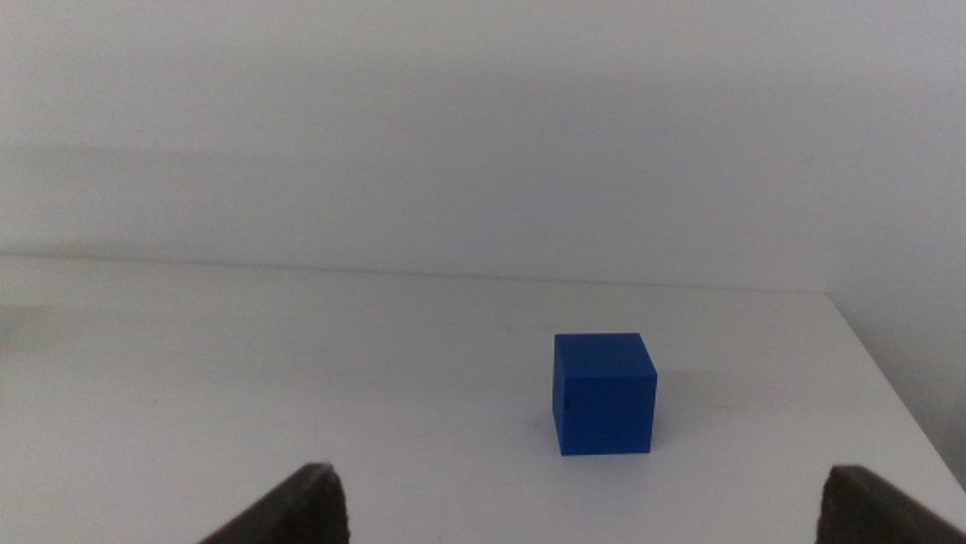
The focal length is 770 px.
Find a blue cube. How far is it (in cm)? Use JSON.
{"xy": [604, 393], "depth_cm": 41.3}
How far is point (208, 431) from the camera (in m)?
0.442
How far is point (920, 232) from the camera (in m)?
0.628
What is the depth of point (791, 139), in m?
0.604
